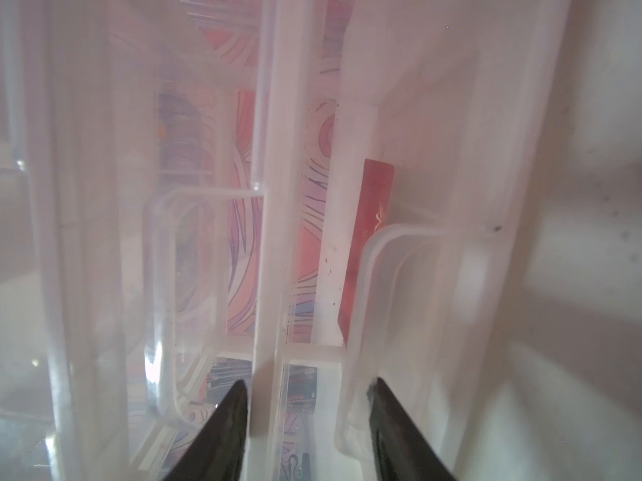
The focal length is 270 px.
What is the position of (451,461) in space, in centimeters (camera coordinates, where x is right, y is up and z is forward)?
(5.3, -8.4, 11.2)

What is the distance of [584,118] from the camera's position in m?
0.067

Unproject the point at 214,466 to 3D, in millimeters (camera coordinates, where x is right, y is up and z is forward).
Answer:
(-25, -50, 63)

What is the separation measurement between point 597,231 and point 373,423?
7.8 centimetres

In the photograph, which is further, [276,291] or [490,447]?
[490,447]

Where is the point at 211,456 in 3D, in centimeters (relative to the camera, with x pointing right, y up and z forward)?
(-2.6, -4.8, 6.3)

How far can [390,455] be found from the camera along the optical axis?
7.3 cm

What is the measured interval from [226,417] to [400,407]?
1.95 inches

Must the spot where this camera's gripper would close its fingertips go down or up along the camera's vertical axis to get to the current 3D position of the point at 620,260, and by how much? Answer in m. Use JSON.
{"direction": "up", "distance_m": 0.047}

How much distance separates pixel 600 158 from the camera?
64 mm

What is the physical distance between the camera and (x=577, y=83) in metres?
0.068

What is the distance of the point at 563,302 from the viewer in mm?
73

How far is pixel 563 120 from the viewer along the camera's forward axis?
7.1 cm

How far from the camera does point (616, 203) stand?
6.1 centimetres

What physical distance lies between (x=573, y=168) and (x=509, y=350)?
0.176 ft

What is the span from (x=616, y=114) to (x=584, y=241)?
1.04 inches

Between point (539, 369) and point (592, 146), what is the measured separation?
56 mm

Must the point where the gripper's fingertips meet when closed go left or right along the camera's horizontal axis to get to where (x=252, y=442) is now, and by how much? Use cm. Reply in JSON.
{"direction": "left", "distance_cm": 1.9}

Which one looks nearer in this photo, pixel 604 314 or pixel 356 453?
pixel 604 314

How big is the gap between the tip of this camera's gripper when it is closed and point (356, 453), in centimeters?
2.7

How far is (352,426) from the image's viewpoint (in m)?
0.097

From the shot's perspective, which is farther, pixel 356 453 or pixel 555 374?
pixel 356 453

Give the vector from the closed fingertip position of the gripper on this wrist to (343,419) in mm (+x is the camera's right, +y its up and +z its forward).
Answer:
(12, -9, 2)

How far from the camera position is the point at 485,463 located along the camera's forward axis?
9.6 cm
